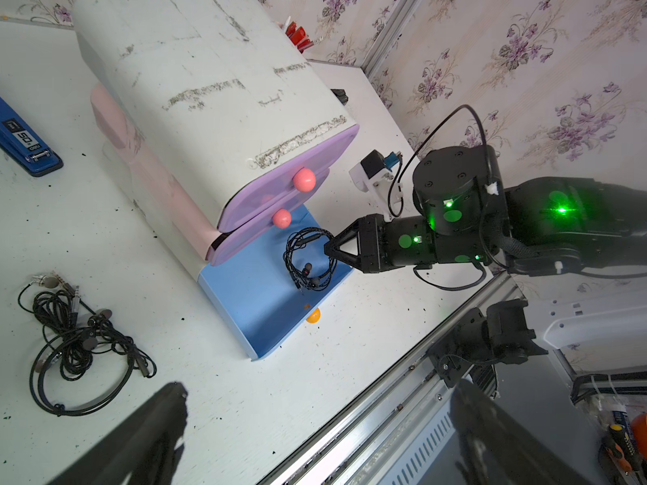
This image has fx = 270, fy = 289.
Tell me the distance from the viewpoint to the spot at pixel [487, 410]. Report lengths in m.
0.079 m
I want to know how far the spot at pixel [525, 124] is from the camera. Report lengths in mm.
662 mm
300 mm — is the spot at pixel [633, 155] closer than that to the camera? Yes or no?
no
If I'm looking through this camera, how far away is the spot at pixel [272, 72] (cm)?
26.9 cm
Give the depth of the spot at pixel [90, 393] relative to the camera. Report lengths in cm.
28.3 cm
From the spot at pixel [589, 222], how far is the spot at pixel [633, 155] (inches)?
20.8 in
